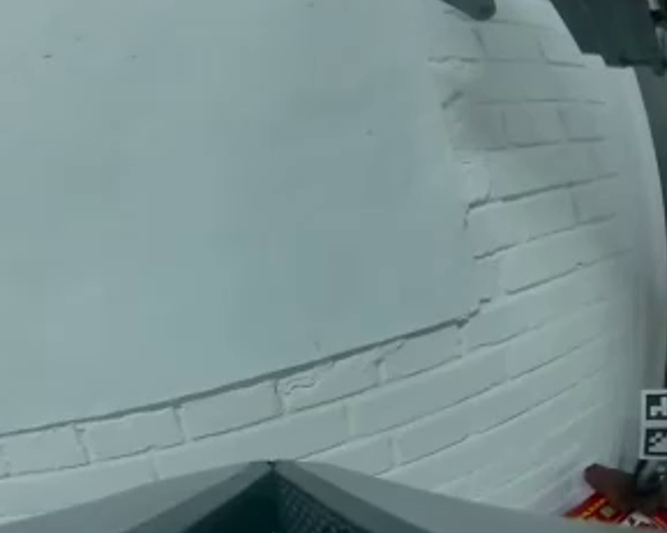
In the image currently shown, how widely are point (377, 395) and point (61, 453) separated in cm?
40.1

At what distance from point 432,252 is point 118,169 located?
0.365 metres

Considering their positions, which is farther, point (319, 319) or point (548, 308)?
point (548, 308)

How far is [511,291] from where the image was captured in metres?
0.457

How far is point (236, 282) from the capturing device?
0.358 metres

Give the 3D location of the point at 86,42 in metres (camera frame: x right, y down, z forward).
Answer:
(-0.265, -0.261, 0.301)

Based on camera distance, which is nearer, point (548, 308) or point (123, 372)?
point (123, 372)

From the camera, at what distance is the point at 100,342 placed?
0.320 m

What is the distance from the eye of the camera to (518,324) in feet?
1.516

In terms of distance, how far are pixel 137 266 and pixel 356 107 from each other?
0.983ft

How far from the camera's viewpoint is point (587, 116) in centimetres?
50.1

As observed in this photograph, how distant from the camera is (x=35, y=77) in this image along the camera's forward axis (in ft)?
0.939

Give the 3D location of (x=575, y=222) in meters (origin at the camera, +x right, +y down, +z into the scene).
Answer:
(0.369, -0.072, 0.490)

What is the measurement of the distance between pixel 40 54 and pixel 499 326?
26.02 inches

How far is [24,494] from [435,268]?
2.016 ft

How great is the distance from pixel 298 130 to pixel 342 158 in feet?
0.186

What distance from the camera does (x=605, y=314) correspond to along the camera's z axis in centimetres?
51.6

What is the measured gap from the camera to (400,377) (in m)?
0.416

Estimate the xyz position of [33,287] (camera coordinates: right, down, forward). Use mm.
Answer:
(-324, 16, 297)

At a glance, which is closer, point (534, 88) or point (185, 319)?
point (185, 319)

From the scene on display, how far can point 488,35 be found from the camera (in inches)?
17.53
